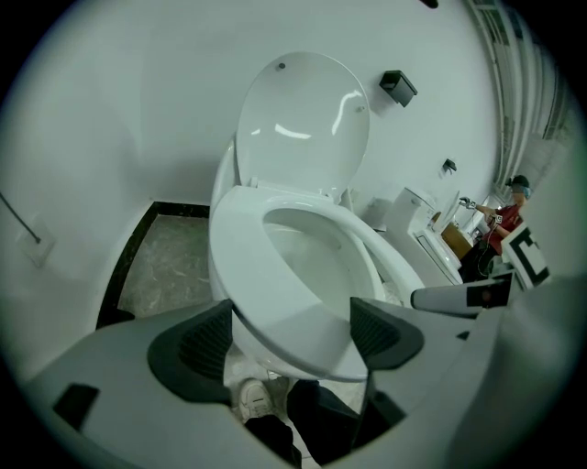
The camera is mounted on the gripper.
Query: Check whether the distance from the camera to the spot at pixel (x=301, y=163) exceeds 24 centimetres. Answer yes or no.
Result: Yes.
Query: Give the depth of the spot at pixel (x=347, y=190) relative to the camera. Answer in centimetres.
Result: The spot at pixel (x=347, y=190) sits about 43.3 centimetres away.
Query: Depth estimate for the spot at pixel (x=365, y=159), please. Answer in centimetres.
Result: 72.2 centimetres, roughly.
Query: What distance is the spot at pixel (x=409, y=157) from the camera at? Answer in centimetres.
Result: Close to 74.7 centimetres.
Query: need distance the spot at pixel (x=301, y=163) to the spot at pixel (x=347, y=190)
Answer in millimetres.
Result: Just about 186 millimetres.
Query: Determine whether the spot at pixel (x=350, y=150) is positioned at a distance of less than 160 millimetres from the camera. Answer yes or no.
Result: No.
